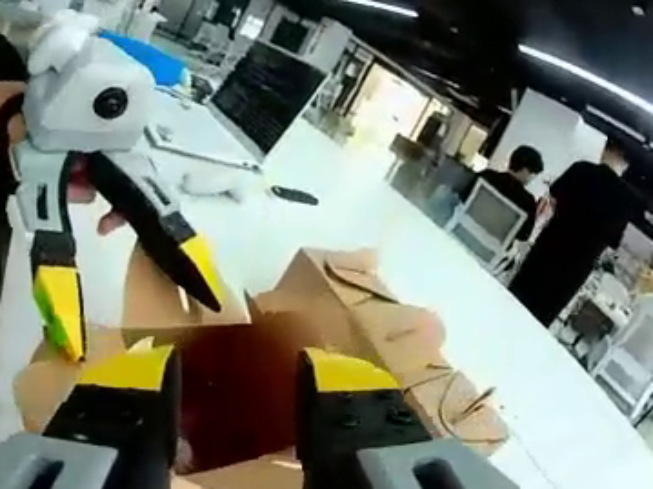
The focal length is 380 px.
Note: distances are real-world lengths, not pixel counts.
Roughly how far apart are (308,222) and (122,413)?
62.9 cm

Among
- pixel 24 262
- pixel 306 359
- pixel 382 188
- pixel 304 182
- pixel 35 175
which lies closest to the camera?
pixel 306 359

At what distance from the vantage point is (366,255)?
419 millimetres

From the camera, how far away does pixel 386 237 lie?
863 millimetres

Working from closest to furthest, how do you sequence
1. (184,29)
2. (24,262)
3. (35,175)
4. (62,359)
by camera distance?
(62,359) → (35,175) → (24,262) → (184,29)

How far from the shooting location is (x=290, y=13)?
16.055 feet

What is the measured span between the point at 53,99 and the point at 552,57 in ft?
15.329

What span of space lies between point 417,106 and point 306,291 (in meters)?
5.639

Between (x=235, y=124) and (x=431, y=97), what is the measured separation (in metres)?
5.219

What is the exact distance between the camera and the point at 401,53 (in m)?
5.128

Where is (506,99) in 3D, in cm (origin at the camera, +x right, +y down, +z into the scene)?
(274.8, -193.1, 489.8)

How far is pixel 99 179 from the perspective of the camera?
224mm

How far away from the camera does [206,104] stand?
0.956 metres

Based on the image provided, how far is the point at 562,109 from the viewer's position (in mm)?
4153

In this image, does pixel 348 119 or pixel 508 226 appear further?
pixel 348 119

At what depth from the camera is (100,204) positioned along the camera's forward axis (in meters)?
0.396

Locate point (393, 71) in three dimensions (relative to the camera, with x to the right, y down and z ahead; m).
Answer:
(1.102, -2.501, 5.264)

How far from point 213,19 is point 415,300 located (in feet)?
18.261

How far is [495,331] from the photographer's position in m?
0.736

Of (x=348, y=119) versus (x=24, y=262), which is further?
(x=348, y=119)

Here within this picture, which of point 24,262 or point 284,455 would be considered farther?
point 24,262

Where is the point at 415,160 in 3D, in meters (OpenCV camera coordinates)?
(1.378, -1.204, 5.605)

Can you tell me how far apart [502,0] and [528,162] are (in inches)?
74.80
